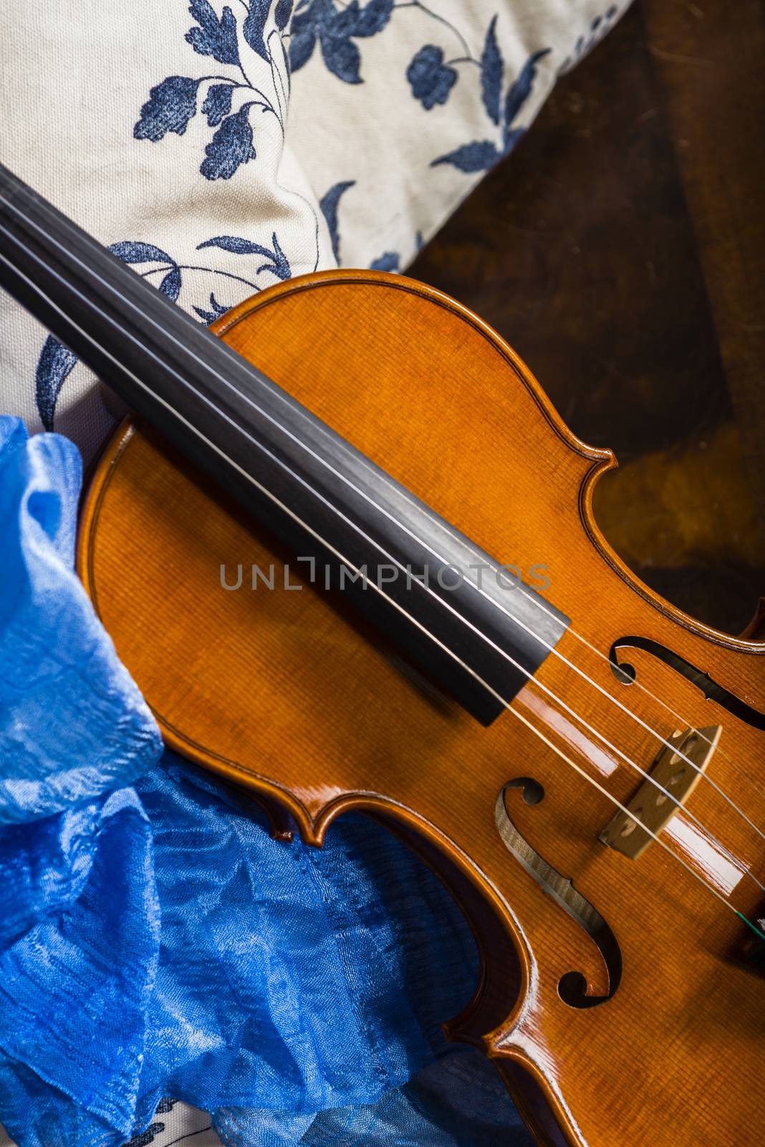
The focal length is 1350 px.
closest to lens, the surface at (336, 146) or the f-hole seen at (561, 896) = The f-hole seen at (561, 896).
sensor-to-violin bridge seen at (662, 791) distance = 34.6 cm.
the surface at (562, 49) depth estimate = 46.7 cm.
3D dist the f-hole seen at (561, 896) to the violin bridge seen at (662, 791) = 3.8 cm.
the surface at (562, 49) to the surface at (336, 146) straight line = 9.4 cm.
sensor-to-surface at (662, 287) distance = 49.3 cm.
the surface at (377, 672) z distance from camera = 35.1 cm.
